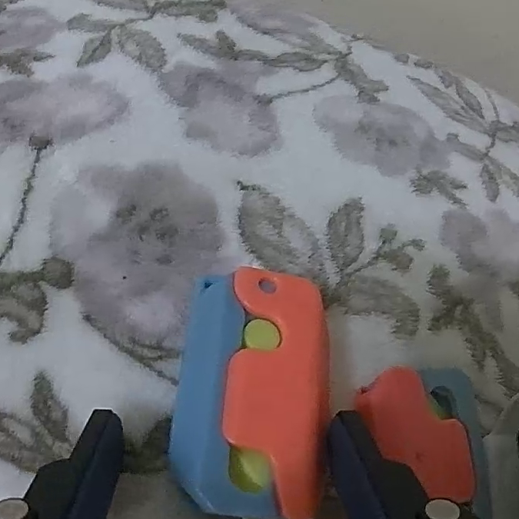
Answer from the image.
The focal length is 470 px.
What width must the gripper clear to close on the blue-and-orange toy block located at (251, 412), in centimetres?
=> I'd say 4.0 cm.
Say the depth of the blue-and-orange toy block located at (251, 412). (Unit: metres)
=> Roughly 0.117 m.
